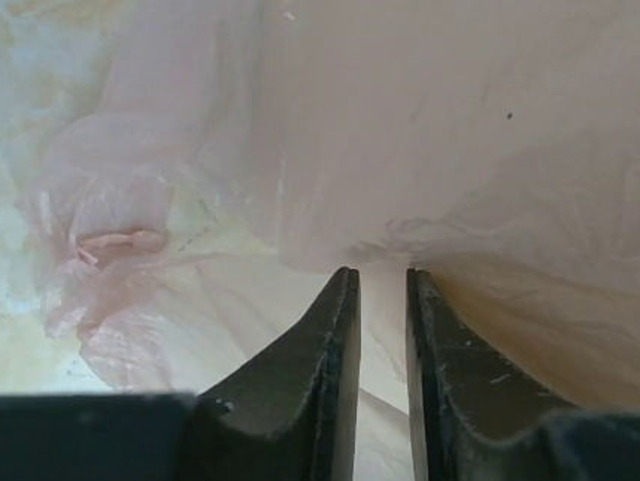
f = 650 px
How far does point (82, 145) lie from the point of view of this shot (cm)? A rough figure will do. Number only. 21
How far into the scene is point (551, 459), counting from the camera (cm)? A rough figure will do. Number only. 4
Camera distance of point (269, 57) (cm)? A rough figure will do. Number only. 19
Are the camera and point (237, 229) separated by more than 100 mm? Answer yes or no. yes
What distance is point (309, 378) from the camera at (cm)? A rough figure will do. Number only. 9
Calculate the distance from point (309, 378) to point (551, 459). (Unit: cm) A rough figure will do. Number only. 6
